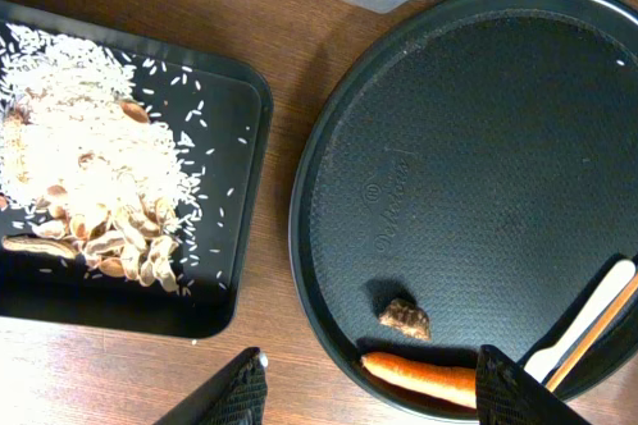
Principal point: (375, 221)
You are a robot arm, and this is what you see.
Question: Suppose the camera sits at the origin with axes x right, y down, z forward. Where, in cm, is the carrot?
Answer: (5.8, 13.5, 34.8)

